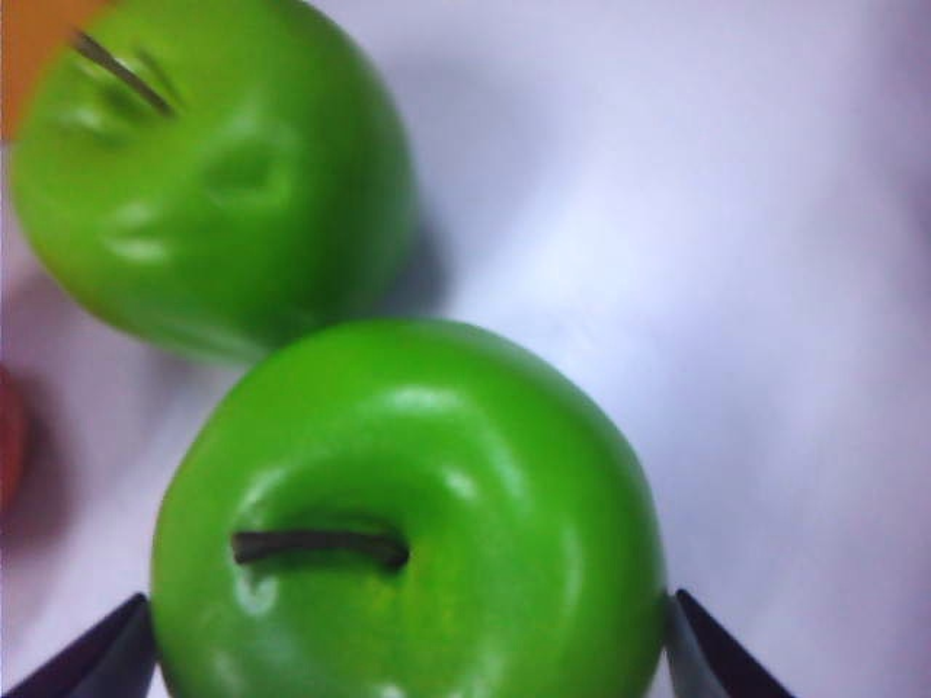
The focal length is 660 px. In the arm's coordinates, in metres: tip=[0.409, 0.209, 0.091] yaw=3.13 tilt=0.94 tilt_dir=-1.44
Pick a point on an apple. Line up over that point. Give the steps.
Apple: pixel (214, 178)
Where the gripper would land: (412, 604)
Gap right in the image ~ -0.039 m
Gap up in the image ~ 0.073 m
Image right, in the arm's axes = (cos(yaw), sin(yaw)) = (cos(3.13), sin(3.13)) = (-1.000, 0.012)
Image up, in the arm's axes = (-sin(yaw), cos(yaw)) = (-0.012, -1.000)
Move = gap right * image right + gap up * image up = -0.039 * (-1.000, 0.012) + 0.073 * (-0.012, -1.000) = (0.038, -0.073) m
Goal = tip + move = (0.409, 0.209) + (0.038, -0.073) = (0.447, 0.136) m
Length of the move = sqrt(0.038**2 + (-0.073)**2) = 0.082 m
Lined up before the move (within 0.02 m)? 0.082 >= 0.02, so no
